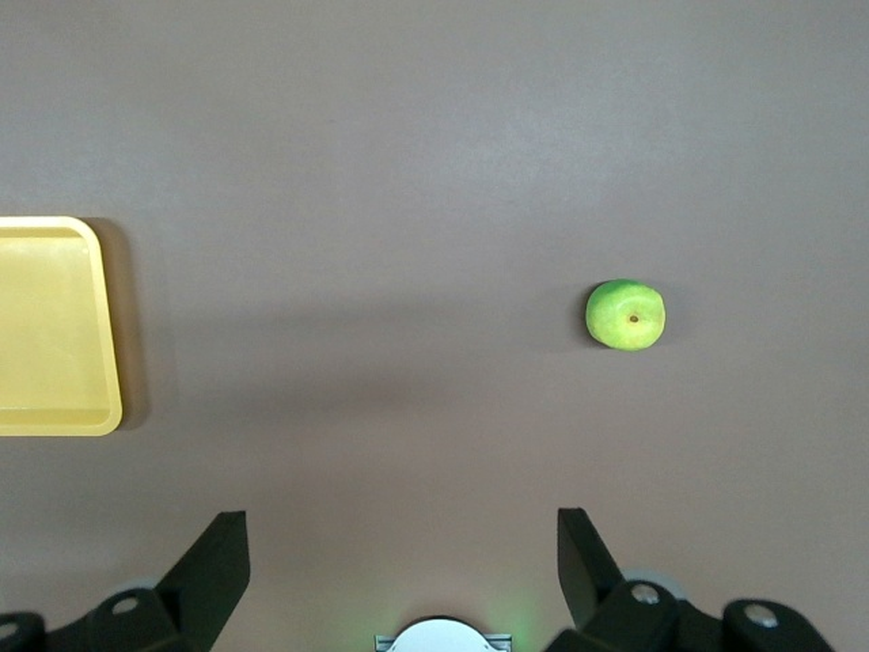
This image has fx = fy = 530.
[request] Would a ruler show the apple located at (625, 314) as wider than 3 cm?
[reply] Yep
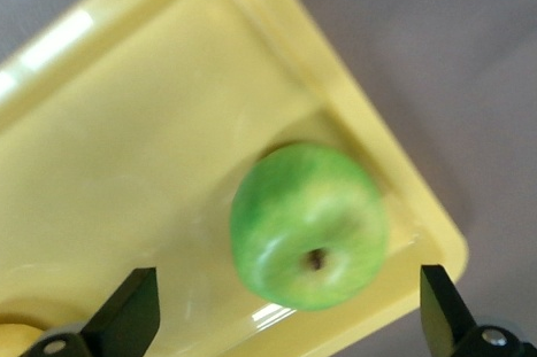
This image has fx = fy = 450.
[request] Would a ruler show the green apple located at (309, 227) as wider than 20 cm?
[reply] Nope
